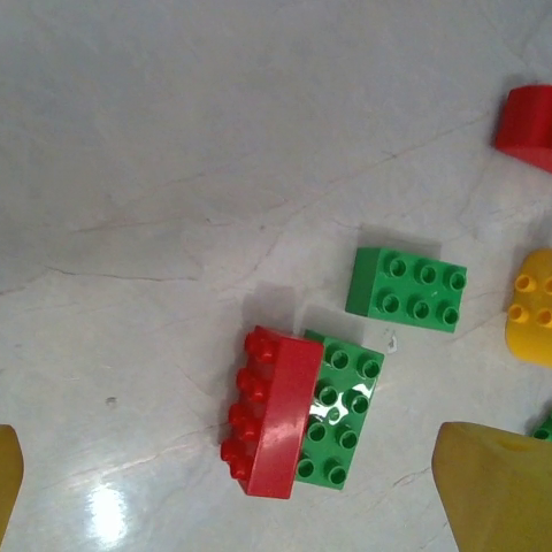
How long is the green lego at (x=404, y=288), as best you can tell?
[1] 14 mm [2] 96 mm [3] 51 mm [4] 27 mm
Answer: 3
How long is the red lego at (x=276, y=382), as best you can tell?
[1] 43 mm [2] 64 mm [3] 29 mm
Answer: 2
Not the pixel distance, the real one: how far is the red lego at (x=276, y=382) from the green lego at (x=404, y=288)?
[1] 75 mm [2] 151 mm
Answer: 1
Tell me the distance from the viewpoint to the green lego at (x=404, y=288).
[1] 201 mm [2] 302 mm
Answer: 1
